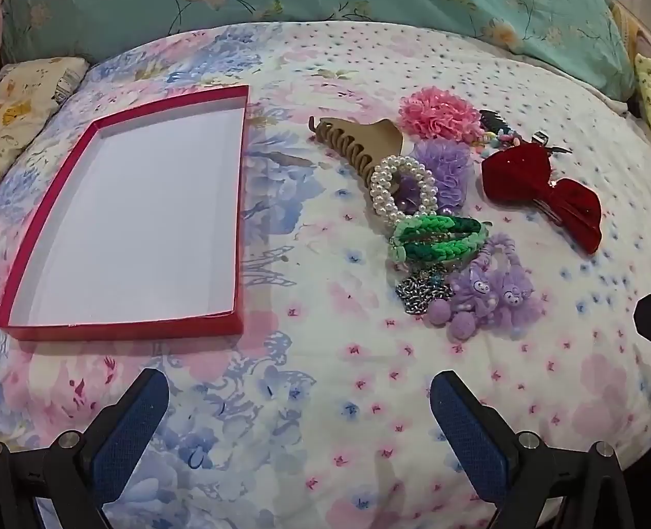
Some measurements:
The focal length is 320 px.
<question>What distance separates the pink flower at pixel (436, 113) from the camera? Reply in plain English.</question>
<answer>Its depth is about 300 mm.</answer>
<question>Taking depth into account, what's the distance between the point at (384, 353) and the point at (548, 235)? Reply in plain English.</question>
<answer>Roughly 181 mm.</answer>
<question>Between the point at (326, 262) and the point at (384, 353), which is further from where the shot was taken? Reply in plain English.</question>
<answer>The point at (326, 262) is deeper.</answer>
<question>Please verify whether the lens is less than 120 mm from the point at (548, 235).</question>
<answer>No.</answer>
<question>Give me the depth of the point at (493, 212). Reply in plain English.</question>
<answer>It's 250 mm away.</answer>
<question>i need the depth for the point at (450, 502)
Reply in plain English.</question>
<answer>I'd estimate 129 mm.</answer>
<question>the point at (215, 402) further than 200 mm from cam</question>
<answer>No.</answer>
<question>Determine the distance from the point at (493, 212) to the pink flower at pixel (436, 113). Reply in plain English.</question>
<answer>About 129 mm apart.</answer>
